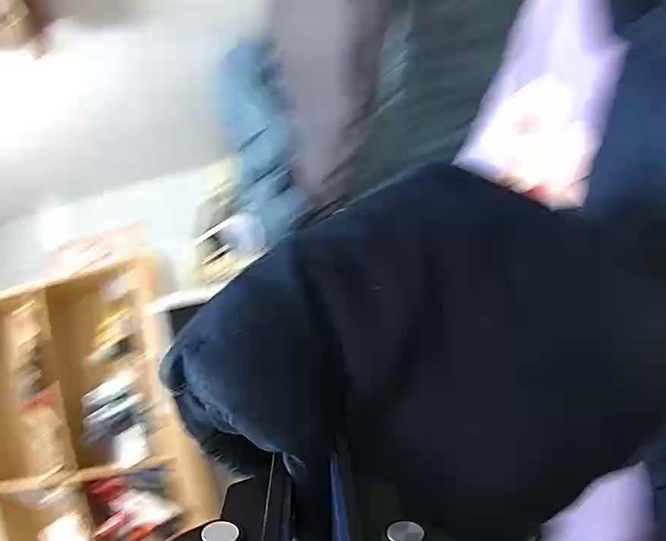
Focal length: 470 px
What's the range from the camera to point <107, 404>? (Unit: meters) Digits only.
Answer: 1.582
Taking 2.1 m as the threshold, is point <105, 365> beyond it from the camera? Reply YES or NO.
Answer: NO
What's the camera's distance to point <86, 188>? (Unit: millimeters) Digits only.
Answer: 2605
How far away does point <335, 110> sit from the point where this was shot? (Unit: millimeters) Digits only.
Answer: 1096
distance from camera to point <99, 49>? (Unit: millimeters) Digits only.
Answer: 1574
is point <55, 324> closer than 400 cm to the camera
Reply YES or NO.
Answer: YES
